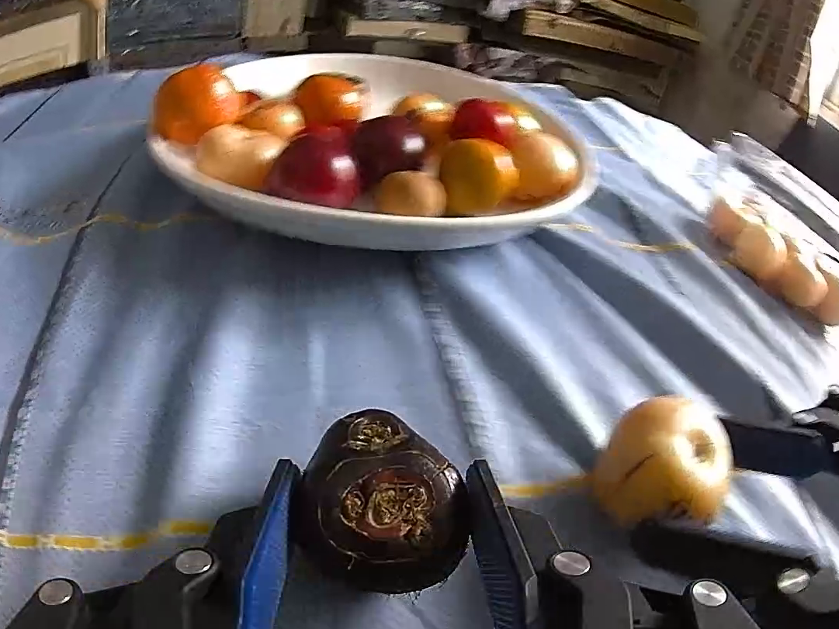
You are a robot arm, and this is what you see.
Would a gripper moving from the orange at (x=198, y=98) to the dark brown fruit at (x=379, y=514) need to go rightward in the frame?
yes
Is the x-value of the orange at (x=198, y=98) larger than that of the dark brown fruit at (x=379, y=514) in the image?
no
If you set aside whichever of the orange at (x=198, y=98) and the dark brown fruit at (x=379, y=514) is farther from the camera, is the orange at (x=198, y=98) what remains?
no
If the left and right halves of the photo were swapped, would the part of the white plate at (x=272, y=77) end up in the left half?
no
